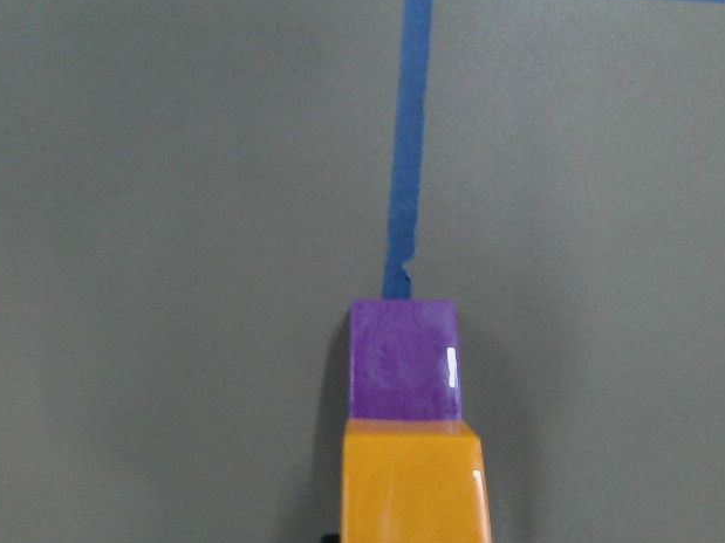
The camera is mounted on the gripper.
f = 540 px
The purple block near (404, 361) sits 15.3 centimetres from the camera.
The spot at (678, 476) sits 17.7 centimetres from the camera.
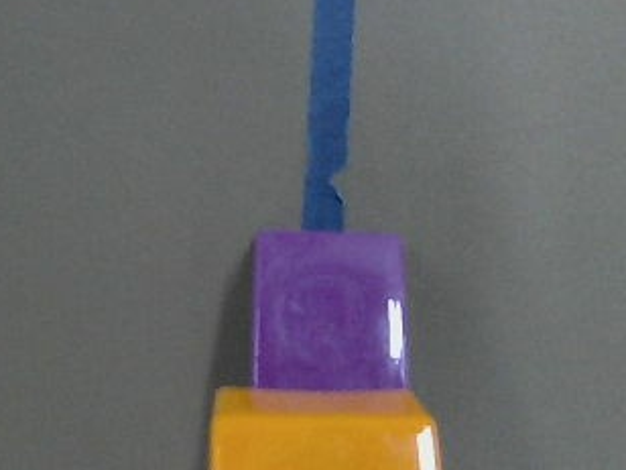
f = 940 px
The purple block near (332, 306) sits 19.2 centimetres from the camera.
The spot at (155, 55) sits 22.0 centimetres from the camera.
